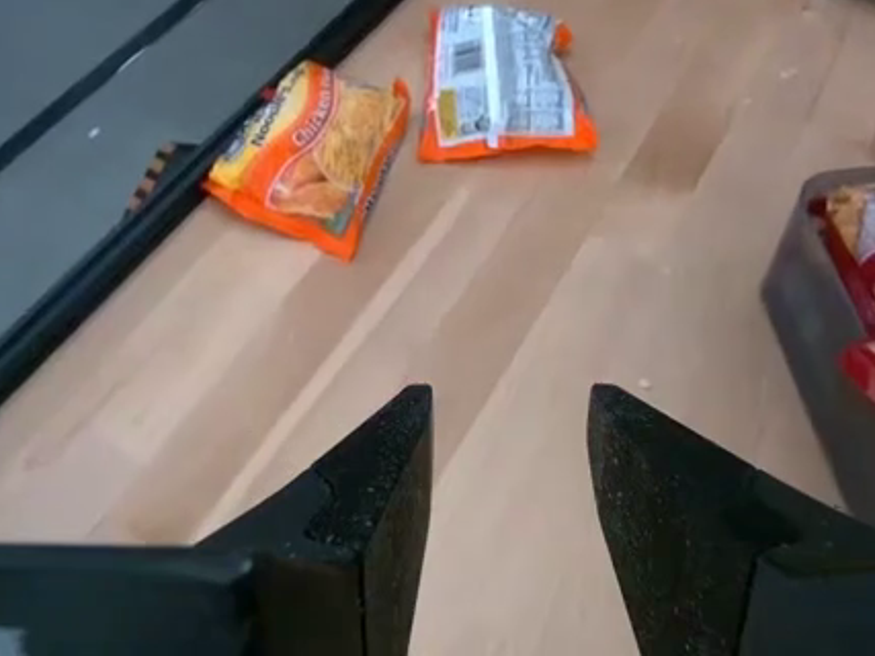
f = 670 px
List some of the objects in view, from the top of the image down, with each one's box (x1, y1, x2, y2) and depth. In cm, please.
orange noodle packet: [418, 4, 596, 162], 47.1 cm
orange noodle packet: [205, 61, 410, 260], 42.8 cm

